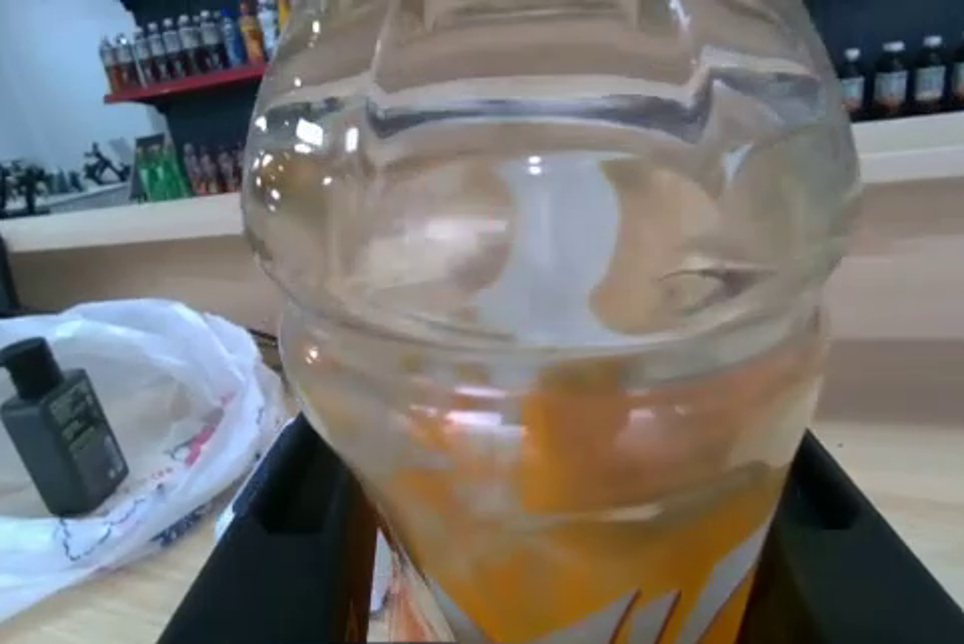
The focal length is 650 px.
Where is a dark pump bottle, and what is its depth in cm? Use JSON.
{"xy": [55, 418], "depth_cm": 49.2}
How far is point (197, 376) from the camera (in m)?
0.617
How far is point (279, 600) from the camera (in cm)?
7.1
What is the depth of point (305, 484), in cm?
8.9
